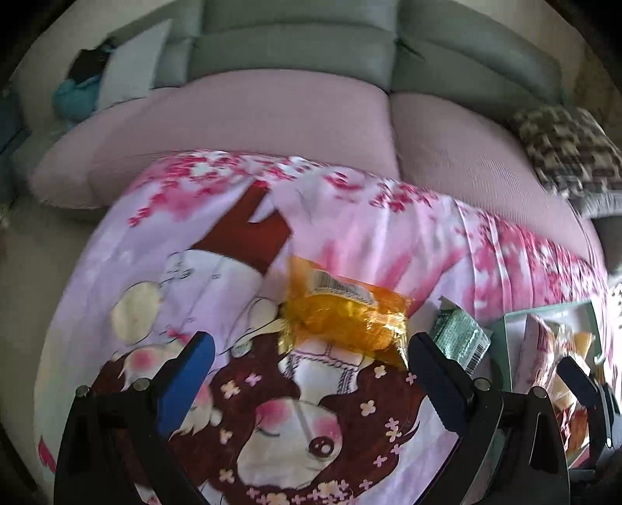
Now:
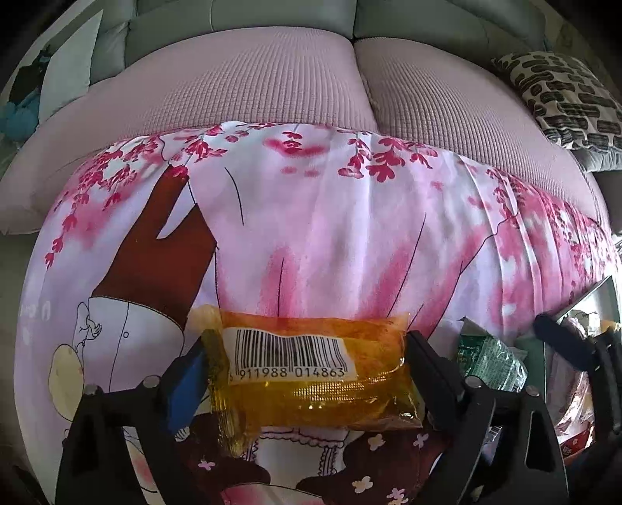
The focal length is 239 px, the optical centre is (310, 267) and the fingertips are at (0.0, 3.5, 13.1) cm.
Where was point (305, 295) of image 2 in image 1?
[343, 269]
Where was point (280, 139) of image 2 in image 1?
[333, 176]
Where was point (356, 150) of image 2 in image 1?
[381, 190]
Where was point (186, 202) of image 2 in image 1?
[268, 204]
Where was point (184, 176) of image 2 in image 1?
[266, 188]
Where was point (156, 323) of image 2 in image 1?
[243, 271]
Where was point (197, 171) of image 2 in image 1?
[276, 187]
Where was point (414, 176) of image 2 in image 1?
[418, 211]
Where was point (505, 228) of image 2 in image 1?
[483, 251]
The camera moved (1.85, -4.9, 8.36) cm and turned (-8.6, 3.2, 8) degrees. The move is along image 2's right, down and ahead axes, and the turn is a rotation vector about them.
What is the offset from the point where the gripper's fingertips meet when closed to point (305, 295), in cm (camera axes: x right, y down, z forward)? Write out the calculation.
Match in image 1: (343, 269)
Lens distortion: small
Without the rotation = (343, 269) rotated by (8.6, -3.2, -8) degrees = (327, 229)
Shift in y = 229 − 295 = -66 px
Pixels from centre = 229 − 267 = -38 px
Depth = (focal length × move down − pixels from centre × move ahead) ÷ shift = (239 × (-4.9) − (-38) × 8.36) ÷ (-66) = (-1171.1 − (-317.68)) ÷ (-66) = -853.42 ÷ (-66) = 12.9 cm
Right of the camera = (x − centre x) × depth ÷ focal length = (305 − 310) × 12.9 ÷ 239 = -0.3 cm
Down from the camera = (y − centre y) × depth ÷ focal length = (295 − 267) × 12.9 ÷ 239 = 1.5 cm
Offset = (right, down, depth) − fingertips = (-0.3, 1.5, 12.9) − (0.0, 3.5, 13.1) = (-0.3, -2.0, -0.2) cm
Between the fingers? no
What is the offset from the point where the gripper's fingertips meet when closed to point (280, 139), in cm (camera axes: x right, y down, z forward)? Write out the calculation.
Match in image 1: (333, 176)
Lens distortion: too large to triangulate
Depth by eye ≈ 17.4 cm
Right of the camera ≈ -2.4 cm
Down from the camera ≈ -10.5 cm
Offset = (right, down, depth) − fingertips = (-2.4, -10.5, 17.4) − (0.0, 3.5, 13.1) = (-2.4, -14.0, 4.3) cm
Between the fingers? no
